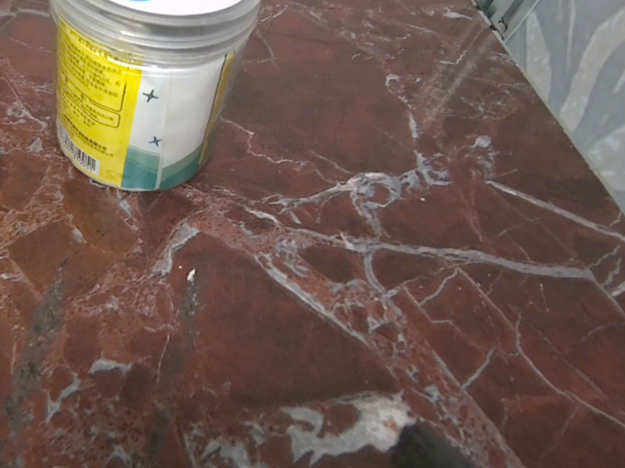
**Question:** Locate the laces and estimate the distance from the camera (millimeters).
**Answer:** I'd need a view that shows the laces, and this one doesn't.

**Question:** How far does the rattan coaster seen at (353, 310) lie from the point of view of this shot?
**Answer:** I don't see any rattan coaster in this image.

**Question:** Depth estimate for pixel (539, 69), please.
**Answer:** 483 millimeters

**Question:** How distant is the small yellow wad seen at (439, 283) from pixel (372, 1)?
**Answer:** There isn't a small yellow wad in this view.

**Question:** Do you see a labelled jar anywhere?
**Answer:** yes

